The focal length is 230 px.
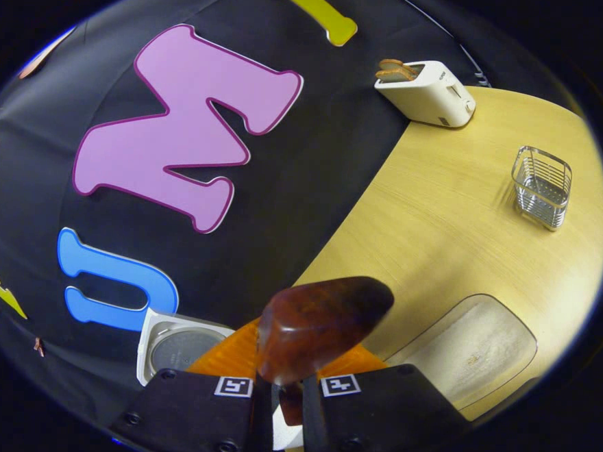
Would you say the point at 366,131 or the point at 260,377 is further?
the point at 366,131

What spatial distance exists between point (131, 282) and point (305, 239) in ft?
1.376

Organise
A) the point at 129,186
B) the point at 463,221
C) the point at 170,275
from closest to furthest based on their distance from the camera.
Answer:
the point at 129,186, the point at 463,221, the point at 170,275

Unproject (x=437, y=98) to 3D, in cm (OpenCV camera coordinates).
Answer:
(29.1, -29.3, 31.3)

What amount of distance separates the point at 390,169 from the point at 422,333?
451 millimetres

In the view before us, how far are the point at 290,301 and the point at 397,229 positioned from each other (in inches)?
18.08

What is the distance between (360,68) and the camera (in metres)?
0.365

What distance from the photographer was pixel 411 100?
0.390 meters

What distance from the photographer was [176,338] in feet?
1.059

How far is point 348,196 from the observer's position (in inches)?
21.15

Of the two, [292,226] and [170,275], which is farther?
[292,226]

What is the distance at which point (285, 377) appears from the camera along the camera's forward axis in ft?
0.221

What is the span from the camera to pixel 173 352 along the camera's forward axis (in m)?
0.311

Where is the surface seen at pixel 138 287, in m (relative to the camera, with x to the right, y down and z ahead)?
(-0.341, 0.152, 0.358)

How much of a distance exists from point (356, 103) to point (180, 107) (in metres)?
0.357

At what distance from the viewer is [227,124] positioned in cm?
30.0

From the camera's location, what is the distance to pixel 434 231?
390mm
